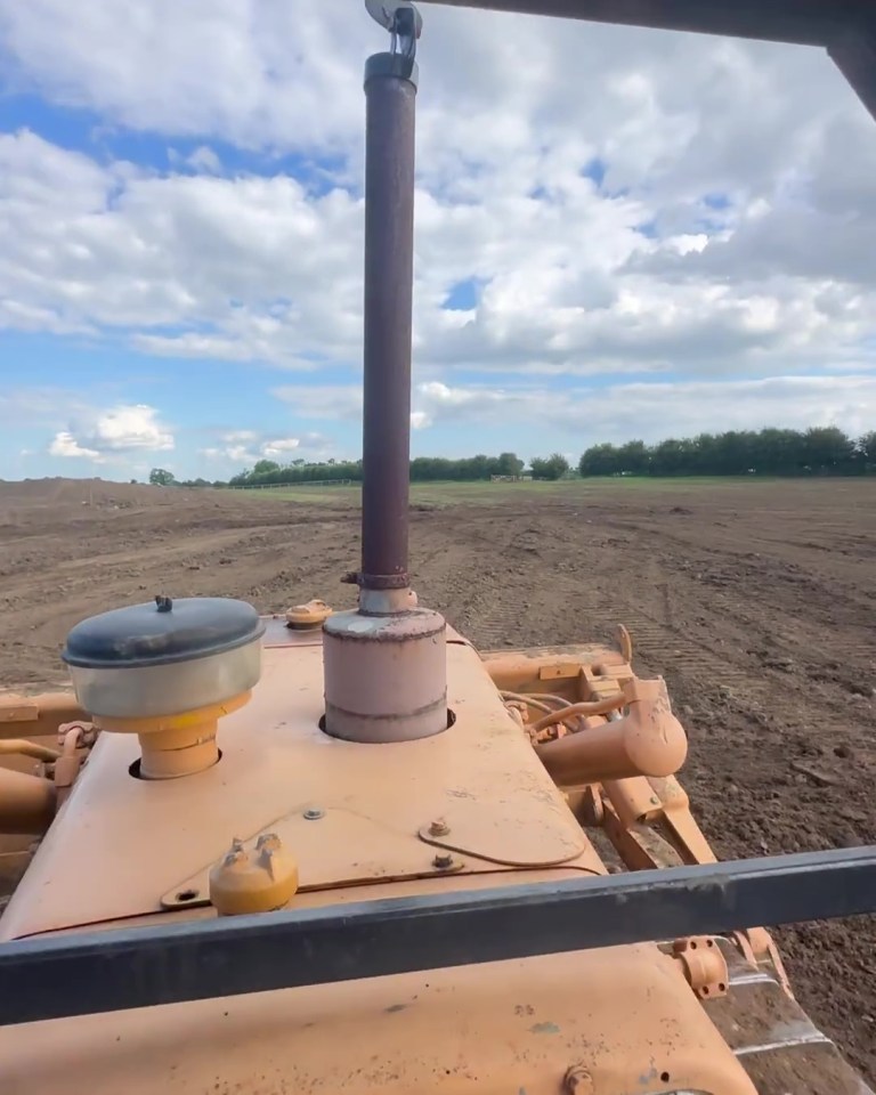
What length does the rusty exhaust pipe @ (387, 322) have, in metres? Leave out the unit. 0.90
